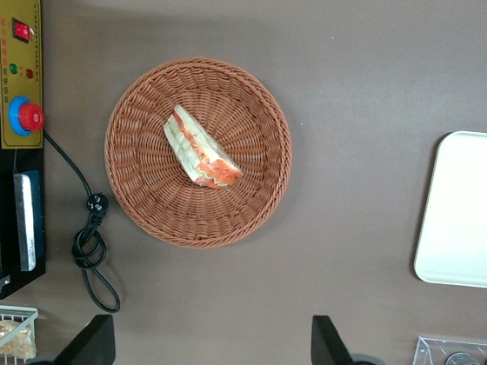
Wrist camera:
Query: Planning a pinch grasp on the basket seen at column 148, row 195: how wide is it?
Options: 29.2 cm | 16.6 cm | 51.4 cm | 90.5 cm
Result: 29.2 cm
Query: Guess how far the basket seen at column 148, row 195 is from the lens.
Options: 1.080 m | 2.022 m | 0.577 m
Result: 0.577 m
